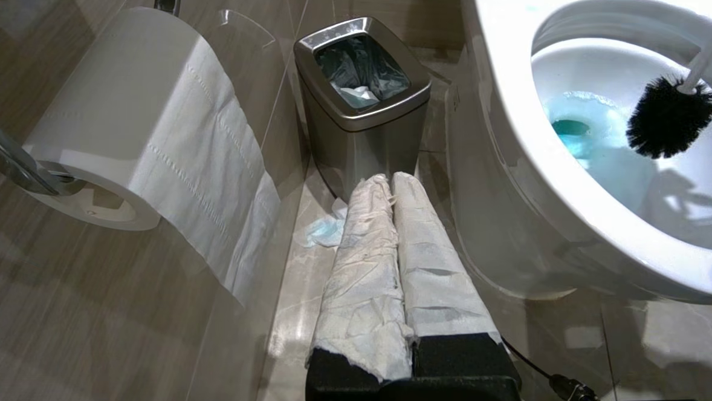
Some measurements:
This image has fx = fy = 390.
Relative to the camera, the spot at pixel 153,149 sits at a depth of 187 mm.
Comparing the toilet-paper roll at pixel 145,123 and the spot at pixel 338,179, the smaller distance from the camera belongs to the toilet-paper roll at pixel 145,123.
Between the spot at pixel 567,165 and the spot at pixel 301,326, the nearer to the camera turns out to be the spot at pixel 567,165.
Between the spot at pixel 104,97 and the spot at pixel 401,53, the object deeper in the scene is the spot at pixel 401,53.
